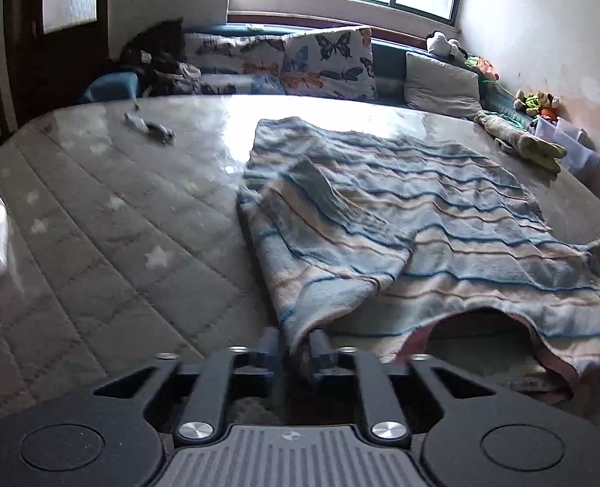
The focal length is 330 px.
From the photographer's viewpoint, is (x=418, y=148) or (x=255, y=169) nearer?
(x=255, y=169)

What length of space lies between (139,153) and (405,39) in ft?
8.312

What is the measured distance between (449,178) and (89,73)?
93.53 inches

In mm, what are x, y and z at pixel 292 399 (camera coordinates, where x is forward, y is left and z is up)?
(165, 4, -85)

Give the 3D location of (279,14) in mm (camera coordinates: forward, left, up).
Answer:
(1967, 143, 1655)

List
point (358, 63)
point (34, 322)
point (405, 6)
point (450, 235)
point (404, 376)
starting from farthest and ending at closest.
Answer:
point (405, 6)
point (358, 63)
point (450, 235)
point (34, 322)
point (404, 376)

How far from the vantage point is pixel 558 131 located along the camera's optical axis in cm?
136.5

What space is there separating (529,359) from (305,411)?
177 millimetres

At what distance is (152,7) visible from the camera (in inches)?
59.07

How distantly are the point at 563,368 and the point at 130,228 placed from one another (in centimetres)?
37.3

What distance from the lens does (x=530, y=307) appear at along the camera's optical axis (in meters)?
0.230

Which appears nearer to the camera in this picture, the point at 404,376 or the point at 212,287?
the point at 404,376

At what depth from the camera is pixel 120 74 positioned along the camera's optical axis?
118.1 cm

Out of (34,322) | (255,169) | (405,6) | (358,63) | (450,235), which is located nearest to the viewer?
(34,322)

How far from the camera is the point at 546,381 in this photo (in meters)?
0.179

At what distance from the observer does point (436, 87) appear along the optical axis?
189.0cm

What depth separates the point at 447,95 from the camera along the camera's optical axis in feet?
6.229

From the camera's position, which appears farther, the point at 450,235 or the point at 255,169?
the point at 255,169

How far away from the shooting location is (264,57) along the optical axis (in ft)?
5.431

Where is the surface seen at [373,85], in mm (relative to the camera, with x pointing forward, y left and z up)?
(1863, -463, 991)

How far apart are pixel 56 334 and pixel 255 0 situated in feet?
9.009

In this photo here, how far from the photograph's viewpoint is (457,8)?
91.33 inches

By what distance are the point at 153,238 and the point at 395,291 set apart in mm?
198
